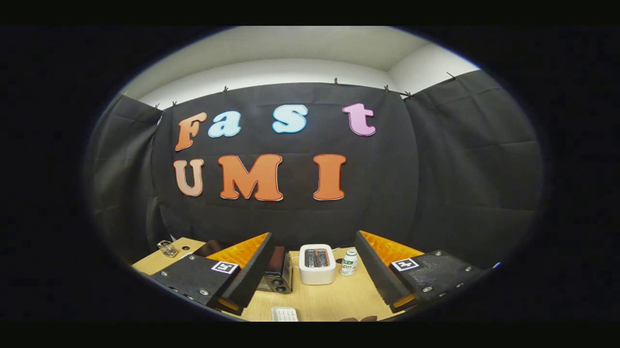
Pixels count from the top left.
1. Estimate, in the real 3D scene, the distance from the white slot toaster seen at (317,265) to the small white bottle seen at (349,262). Answer in a sentence.
The estimated distance from the small white bottle seen at (349,262) to the white slot toaster seen at (317,265) is 12.2 centimeters.
2. The white slot toaster seen at (317,265) is it farther from camera than the small dark toaster oven seen at (280,273)? Write 1 for yes and 0 for no.
1
3. What's the 3D distance the spot at (429,142) to the small dark toaster oven seen at (280,273)? Answer in a sentence.
The real-world distance between the spot at (429,142) and the small dark toaster oven seen at (280,273) is approximately 105.1 centimeters.
